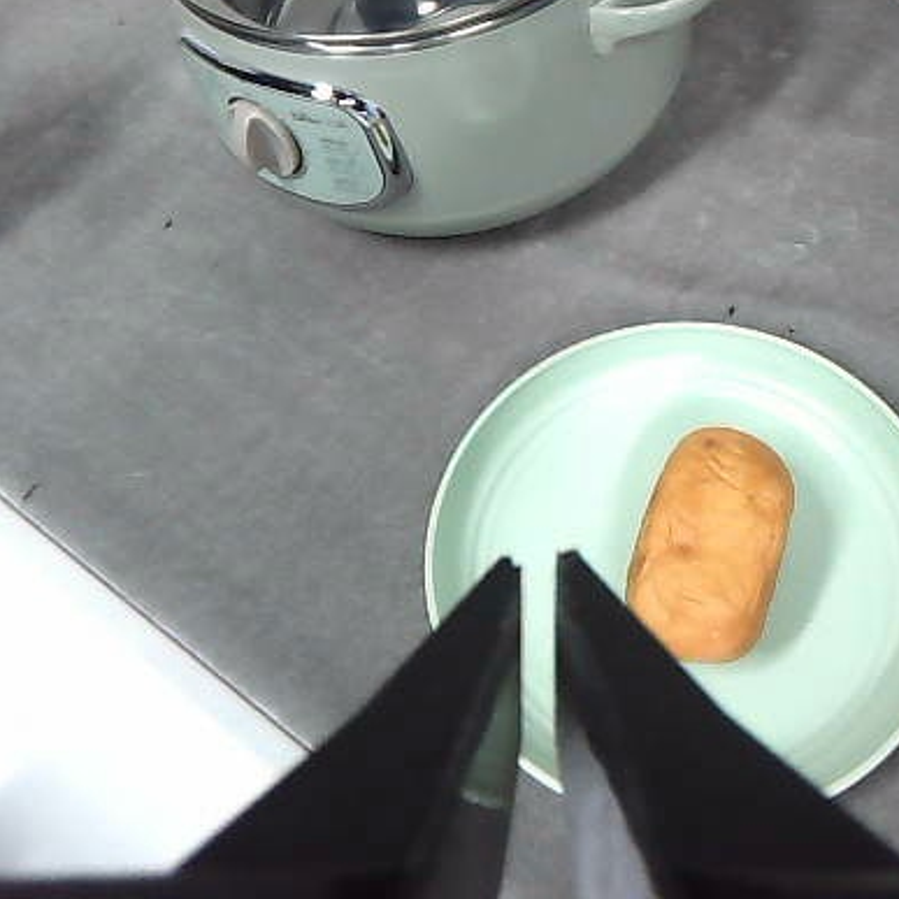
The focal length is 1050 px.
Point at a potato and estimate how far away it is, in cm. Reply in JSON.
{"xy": [714, 542], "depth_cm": 36.6}
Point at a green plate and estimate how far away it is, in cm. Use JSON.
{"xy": [540, 482], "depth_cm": 44.0}
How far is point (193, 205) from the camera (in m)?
0.56
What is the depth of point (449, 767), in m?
0.07
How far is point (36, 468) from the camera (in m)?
0.49
